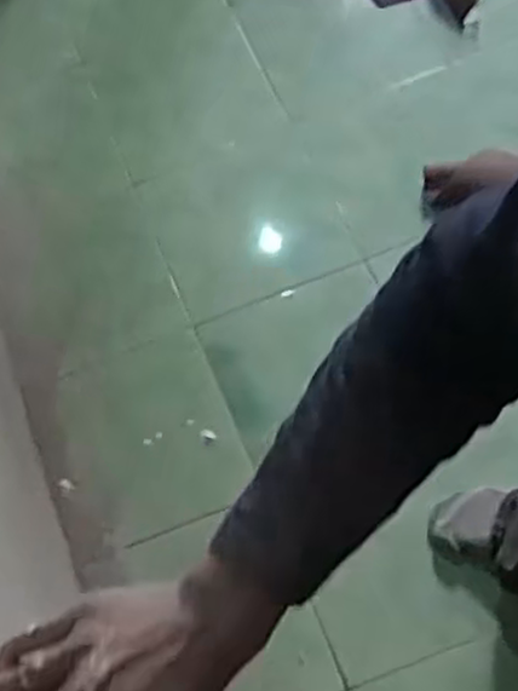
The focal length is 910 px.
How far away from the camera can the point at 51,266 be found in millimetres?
1423

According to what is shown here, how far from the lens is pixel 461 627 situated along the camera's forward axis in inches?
49.28

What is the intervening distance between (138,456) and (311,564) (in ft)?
2.92

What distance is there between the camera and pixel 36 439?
1.35m

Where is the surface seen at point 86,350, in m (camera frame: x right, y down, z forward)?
(-0.273, 0.008, 1.412)

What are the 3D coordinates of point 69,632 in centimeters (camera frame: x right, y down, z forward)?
(-10.6, 16.1, 49.6)

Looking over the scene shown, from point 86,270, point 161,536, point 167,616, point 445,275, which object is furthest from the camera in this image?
point 86,270

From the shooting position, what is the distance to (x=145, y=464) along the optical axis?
4.479ft

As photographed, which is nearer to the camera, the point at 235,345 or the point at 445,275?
the point at 445,275

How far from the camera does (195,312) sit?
1.45 metres

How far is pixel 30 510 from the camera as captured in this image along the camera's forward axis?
129.9cm

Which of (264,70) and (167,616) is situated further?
(264,70)

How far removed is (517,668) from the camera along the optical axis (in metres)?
1.22

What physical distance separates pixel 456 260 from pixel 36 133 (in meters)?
1.41

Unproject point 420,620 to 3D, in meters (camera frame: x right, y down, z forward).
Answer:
(0.219, 0.377, 1.260)

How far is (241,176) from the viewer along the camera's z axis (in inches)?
62.69

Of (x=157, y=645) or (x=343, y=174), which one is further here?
(x=343, y=174)

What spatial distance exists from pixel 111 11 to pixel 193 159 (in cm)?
36.6

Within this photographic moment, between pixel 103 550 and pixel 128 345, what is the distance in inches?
12.91

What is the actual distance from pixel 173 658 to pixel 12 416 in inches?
36.67

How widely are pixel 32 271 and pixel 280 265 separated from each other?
39.8 cm

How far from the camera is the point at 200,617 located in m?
0.49

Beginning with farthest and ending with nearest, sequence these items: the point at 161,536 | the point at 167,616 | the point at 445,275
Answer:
the point at 161,536, the point at 167,616, the point at 445,275
